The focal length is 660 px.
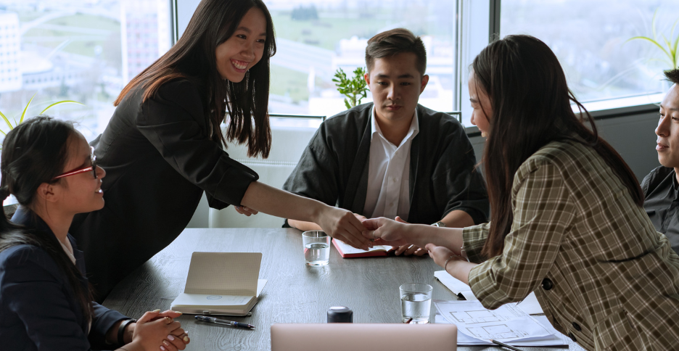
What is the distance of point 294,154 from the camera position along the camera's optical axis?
114 inches

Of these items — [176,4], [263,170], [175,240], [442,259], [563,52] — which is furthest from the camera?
[563,52]

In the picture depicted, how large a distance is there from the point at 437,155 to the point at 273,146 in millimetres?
751

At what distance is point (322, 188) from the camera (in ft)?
8.24

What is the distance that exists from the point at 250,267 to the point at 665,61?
3.92 meters

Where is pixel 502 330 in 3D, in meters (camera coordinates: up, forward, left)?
(-0.34, 1.43, -0.36)

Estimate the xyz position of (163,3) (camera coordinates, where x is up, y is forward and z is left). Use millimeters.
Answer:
(891, 3481, 913)

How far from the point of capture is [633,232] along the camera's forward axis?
3.80 ft

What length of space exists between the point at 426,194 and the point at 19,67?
6.38 feet

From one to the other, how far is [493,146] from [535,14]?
321 cm

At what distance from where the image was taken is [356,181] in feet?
8.33

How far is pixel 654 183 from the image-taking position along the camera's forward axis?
2.10m

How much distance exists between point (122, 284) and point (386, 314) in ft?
2.43

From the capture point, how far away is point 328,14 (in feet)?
12.5

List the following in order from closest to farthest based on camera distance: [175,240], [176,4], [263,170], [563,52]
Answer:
1. [175,240]
2. [263,170]
3. [176,4]
4. [563,52]

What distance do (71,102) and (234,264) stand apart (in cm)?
186

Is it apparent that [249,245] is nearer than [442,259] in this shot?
No

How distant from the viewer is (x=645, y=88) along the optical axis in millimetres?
4683

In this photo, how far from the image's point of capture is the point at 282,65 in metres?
3.80

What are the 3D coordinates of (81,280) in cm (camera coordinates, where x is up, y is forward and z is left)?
(-22, 139, 54)

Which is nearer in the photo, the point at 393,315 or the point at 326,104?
the point at 393,315

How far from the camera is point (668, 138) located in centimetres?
193

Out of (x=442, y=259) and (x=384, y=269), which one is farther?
(x=384, y=269)
